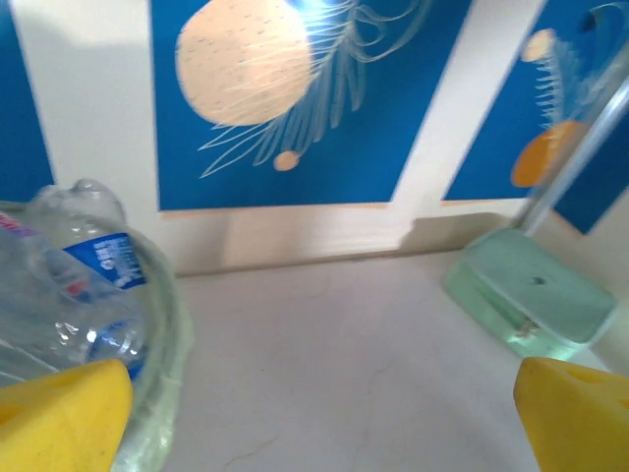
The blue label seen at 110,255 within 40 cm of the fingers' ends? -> yes
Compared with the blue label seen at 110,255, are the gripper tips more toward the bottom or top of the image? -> bottom
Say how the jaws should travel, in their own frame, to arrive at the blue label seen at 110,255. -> 14.8 cm left / 5.9 cm down / 17.0 cm forward
